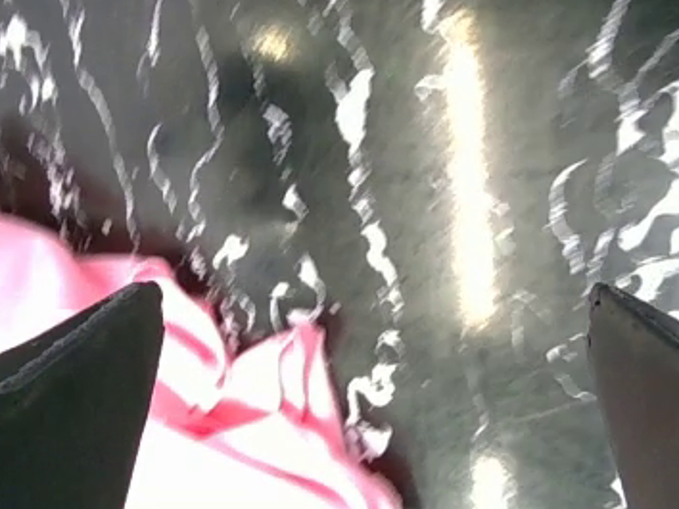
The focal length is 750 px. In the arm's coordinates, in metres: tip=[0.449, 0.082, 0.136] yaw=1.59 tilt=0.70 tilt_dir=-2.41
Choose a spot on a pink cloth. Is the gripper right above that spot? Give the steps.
Pink cloth: at (252, 502)
Where the gripper would land: (554, 142)
Gap right in the image ≈ -0.132 m
Gap up in the image ≈ -0.197 m
Image right, in the arm's axes = (cos(yaw), sin(yaw)) = (cos(1.59), sin(1.59)) = (-0.019, 1.000)
Image up, in the arm's axes = (-sin(yaw), cos(yaw)) = (-1.000, -0.019)
Move = gap right × image right + gap up × image up = -0.132 × (-0.019, 1.000) + (-0.197) × (-1.000, -0.019) = (0.200, -0.128) m
New position = tip + move = (0.449, 0.082) + (0.200, -0.128) = (0.649, -0.046) m
Length of the move = √(0.200² + (-0.128)²) = 0.237 m
Lined up (within 0.02 m)? 0.237 ≥ 0.02, so no
